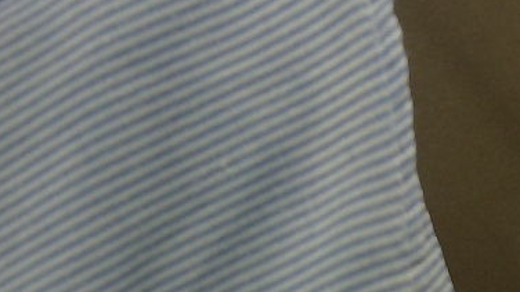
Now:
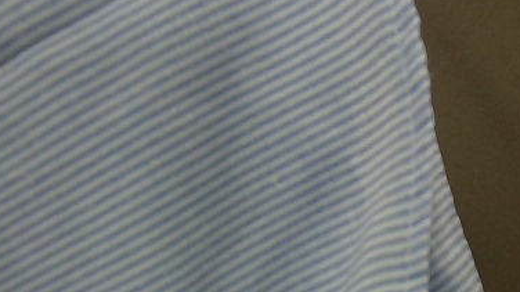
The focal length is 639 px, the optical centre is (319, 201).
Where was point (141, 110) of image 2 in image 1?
[79, 82]
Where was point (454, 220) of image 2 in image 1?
[427, 215]
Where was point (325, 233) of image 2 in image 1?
[282, 223]
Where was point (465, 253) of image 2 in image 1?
[435, 248]
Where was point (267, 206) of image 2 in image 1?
[218, 192]
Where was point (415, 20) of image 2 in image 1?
out of view
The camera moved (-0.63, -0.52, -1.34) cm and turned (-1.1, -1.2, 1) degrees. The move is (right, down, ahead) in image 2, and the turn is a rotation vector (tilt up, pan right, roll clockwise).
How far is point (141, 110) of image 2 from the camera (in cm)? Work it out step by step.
In image 1: (79, 82)
Lens distortion: small
With the camera's turn undone = (79, 82) rotated by (1.1, 1.2, -1) degrees = (91, 74)
Disparity in x = 91 − 141 = -50 px
Pixels from centre = 91 − 319 = -228 px
Depth = (focal length × move right − pixels from centre × move ahead) ÷ disparity = (639 × (-0.63) − (-228) × (-1.34)) ÷ (-50) = (-402.57 − 305.52) ÷ (-50) = -708.09 ÷ (-50) = 14.2 cm
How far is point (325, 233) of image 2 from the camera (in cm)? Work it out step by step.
In image 1: (282, 223)
Lens distortion: small
With the camera's turn undone = (282, 223) rotated by (1.1, 1.2, -1) degrees = (296, 211)
Disparity in x = 296 − 325 = -29 px
Pixels from centre = 296 − 319 = -23 px
Depth = (focal length × move right − pixels from centre × move ahead) ÷ disparity = (639 × (-0.63) − (-23) × (-1.34)) ÷ (-29) = (-402.57 − 30.82) ÷ (-29) = -433.39 ÷ (-29) = 14.9 cm
